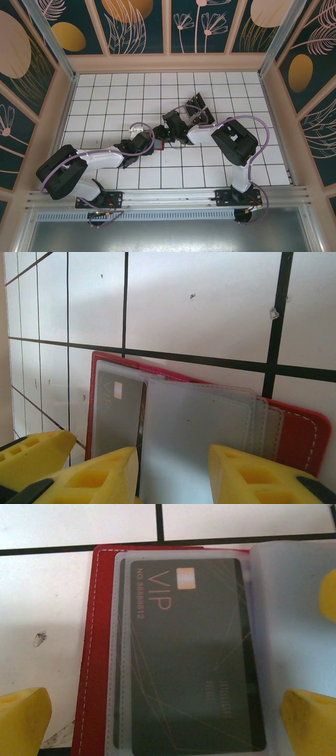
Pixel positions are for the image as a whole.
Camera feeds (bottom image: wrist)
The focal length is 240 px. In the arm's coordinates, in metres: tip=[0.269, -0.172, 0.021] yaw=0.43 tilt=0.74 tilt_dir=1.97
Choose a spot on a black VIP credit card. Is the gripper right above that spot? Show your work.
Black VIP credit card: at (190, 654)
Going straight down, the gripper lands at: (165, 700)
Gap right in the picture ≈ 0.011 m
Gap up in the picture ≈ 0.018 m
Picture right, in the arm's axes = (cos(yaw), sin(yaw)) = (cos(0.43), sin(0.43)) = (0.909, 0.417)
Picture up, in the arm's axes = (-sin(yaw), cos(yaw)) = (-0.417, 0.909)
Move = gap right * picture right + gap up * picture up = 0.011 * (0.909, 0.417) + 0.018 * (-0.417, 0.909) = (0.002, 0.021) m
New position = tip + move = (0.269, -0.172) + (0.002, 0.021) = (0.271, -0.151) m
Length of the move = sqrt(0.002^2 + 0.021^2) = 0.021 m
Lined up (within 0.02 m)? 0.021 >= 0.02, so no
